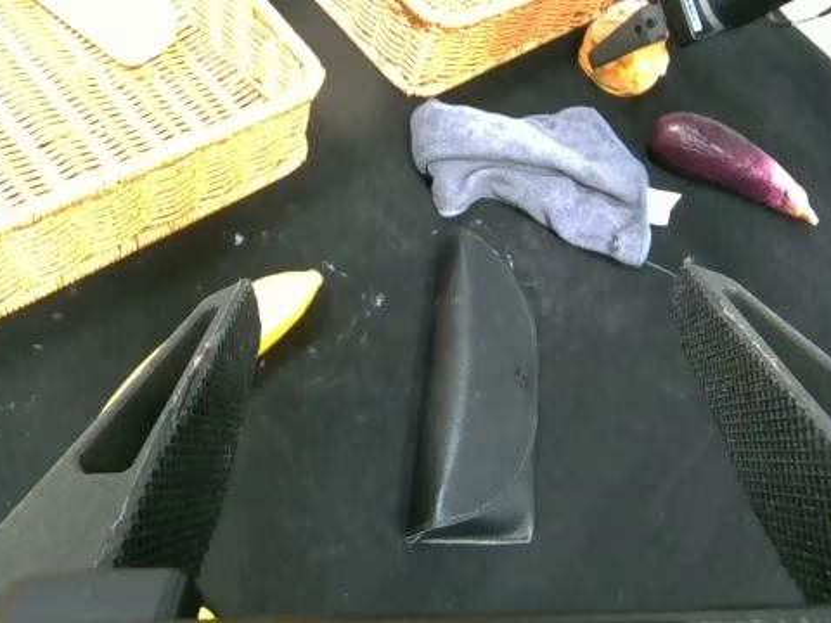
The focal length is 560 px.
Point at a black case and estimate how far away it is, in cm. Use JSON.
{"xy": [480, 407], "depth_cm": 29.2}
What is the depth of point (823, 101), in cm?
60.0
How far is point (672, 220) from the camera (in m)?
0.450
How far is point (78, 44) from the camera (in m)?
0.357
